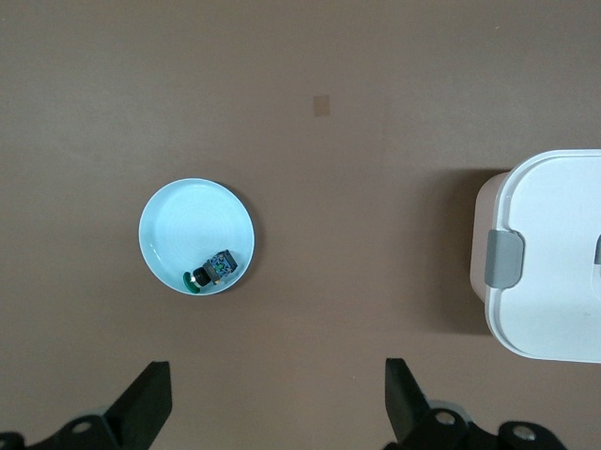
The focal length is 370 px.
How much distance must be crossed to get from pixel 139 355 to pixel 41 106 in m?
0.443

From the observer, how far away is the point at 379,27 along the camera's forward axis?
0.519 meters

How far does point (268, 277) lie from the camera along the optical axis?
58.7 centimetres

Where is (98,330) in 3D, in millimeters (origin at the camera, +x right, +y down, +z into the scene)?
(-358, 177, 629)

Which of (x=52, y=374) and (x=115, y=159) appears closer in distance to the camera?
(x=115, y=159)

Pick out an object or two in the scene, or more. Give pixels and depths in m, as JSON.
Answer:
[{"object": "component", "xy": [212, 269], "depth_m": 0.558}, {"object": "plate", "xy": [188, 226], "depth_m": 0.585}]

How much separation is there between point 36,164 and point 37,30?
207mm

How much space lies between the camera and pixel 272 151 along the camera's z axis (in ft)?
1.830

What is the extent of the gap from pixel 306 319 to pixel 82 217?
16.10 inches

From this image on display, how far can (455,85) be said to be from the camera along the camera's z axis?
1.708 ft

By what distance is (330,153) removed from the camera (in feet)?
1.806

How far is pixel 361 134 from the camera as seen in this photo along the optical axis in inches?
21.36

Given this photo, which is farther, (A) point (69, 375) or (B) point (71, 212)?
(A) point (69, 375)

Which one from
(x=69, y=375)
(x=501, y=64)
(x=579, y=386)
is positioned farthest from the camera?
(x=69, y=375)

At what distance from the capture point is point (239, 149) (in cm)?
56.2

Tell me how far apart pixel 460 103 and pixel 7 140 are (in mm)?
719

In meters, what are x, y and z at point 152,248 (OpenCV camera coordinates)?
(-0.246, 0.032, 0.592)

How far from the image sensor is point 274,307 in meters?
0.594
